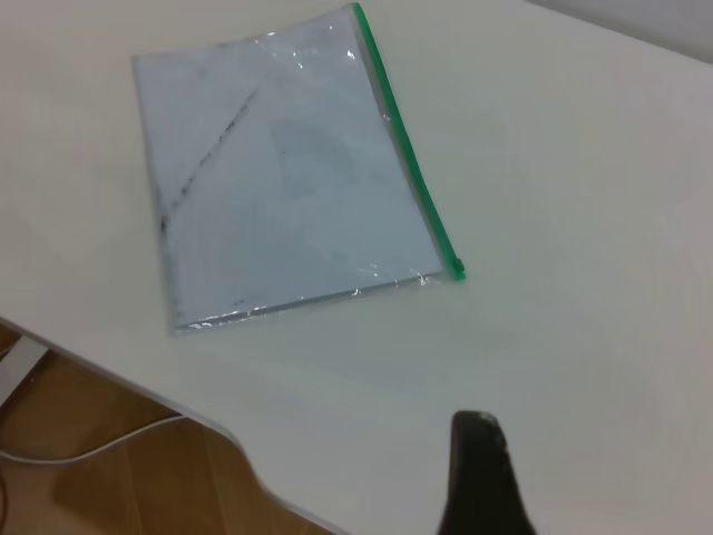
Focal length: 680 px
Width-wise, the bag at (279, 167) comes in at 9in.
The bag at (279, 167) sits 24in from the camera.
